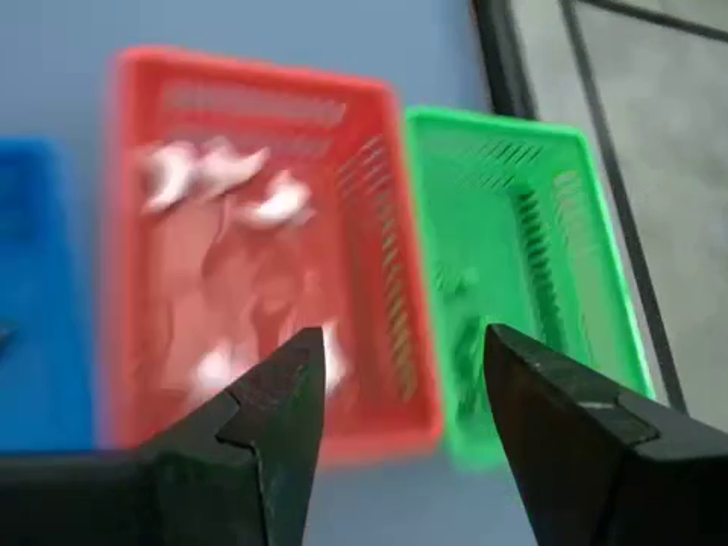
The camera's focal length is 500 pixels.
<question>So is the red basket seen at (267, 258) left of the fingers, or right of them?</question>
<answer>Hmm, left.</answer>
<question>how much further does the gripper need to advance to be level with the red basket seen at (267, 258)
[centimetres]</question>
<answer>12.3 cm along the approach axis.</answer>
